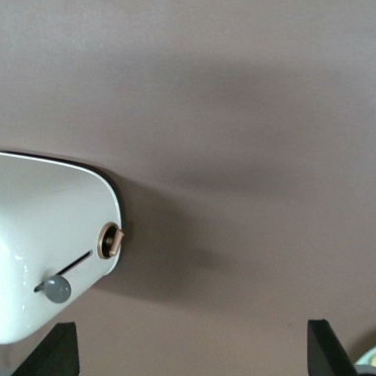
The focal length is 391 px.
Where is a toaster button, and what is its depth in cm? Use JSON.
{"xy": [52, 289], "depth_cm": 31.8}
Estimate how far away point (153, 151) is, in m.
0.418
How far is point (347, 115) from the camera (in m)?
0.354
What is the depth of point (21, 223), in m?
0.316
